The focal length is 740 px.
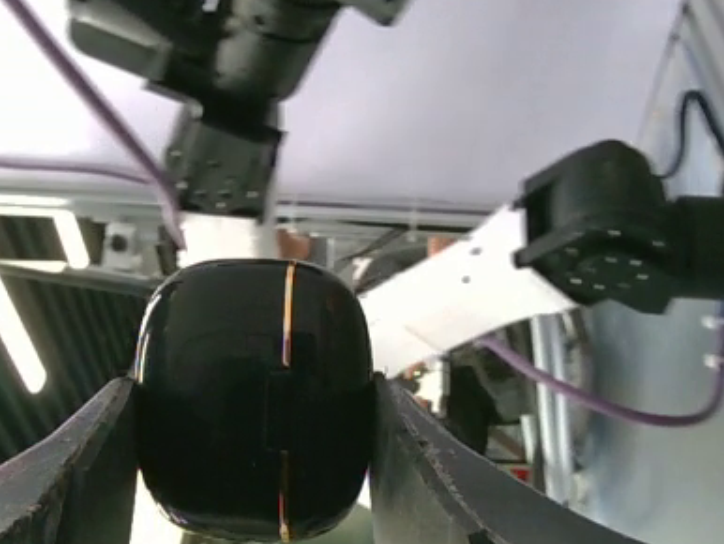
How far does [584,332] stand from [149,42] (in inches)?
25.10

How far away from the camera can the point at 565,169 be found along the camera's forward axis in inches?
18.01

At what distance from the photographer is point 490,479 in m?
0.095

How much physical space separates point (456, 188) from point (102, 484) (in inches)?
29.85

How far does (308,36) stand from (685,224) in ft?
0.819

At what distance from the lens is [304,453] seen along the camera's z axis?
13.1 cm

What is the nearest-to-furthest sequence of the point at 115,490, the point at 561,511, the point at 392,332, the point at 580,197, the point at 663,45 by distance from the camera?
1. the point at 561,511
2. the point at 115,490
3. the point at 580,197
4. the point at 392,332
5. the point at 663,45

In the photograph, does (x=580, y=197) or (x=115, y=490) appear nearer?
(x=115, y=490)

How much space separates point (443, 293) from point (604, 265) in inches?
4.16

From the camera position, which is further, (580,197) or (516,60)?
(516,60)

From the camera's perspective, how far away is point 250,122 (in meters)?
0.383

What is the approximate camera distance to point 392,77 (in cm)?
73.3

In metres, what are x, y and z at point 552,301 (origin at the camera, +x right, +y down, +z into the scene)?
(0.116, 0.018, 0.470)

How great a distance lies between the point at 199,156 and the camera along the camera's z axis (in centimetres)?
38.4

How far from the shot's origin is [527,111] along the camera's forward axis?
0.754 meters

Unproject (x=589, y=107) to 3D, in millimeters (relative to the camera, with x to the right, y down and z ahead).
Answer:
(219, -159, 745)

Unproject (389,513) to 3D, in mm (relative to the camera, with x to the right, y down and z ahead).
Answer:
(4, 39, 117)

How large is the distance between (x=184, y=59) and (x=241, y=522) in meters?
0.280

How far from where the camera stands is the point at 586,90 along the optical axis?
2.399 ft

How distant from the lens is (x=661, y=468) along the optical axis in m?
0.647

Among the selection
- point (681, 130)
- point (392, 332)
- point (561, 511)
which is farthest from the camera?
point (681, 130)

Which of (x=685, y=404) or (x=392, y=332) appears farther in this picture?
(x=685, y=404)

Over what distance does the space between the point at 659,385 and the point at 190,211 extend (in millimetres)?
455
